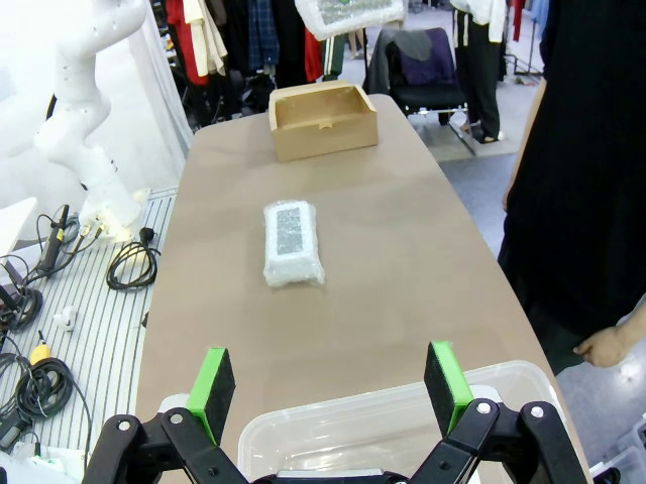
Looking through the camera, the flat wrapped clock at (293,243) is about 57.3 cm away.
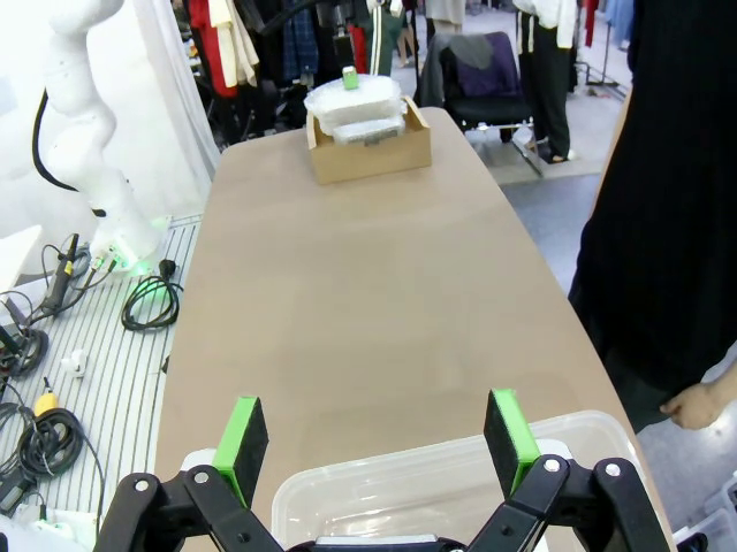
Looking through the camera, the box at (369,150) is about 80.1 cm away.
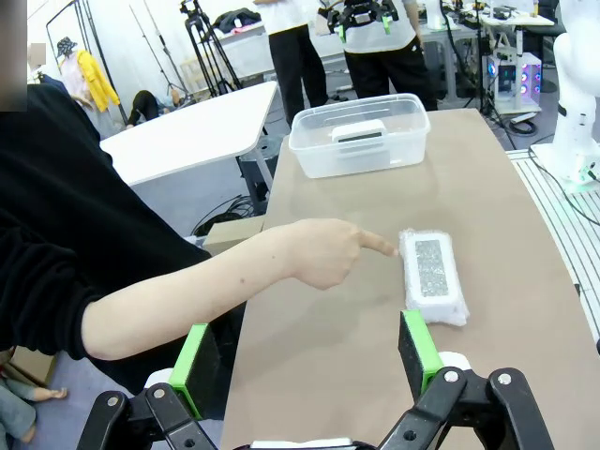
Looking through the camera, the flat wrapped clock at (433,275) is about 49.3 cm away.
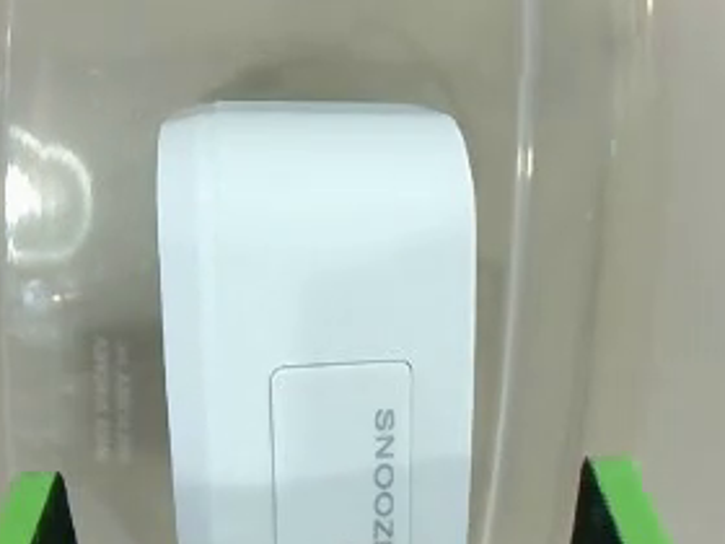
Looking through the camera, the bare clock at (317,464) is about 11.5 cm away.
